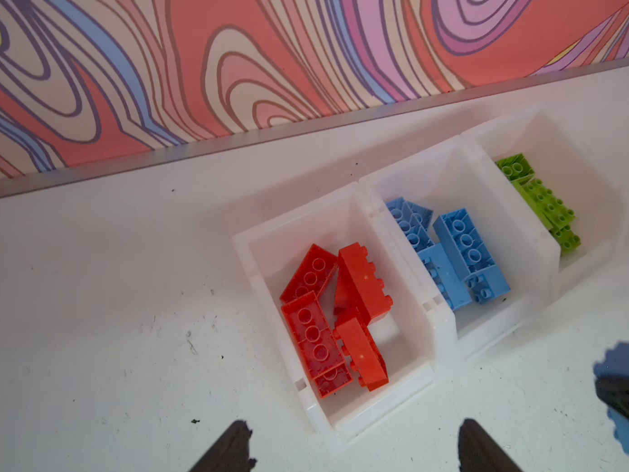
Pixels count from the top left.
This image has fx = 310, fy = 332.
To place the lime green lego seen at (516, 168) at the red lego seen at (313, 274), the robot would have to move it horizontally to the left in the image.
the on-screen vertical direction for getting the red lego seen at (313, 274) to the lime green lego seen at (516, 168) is up
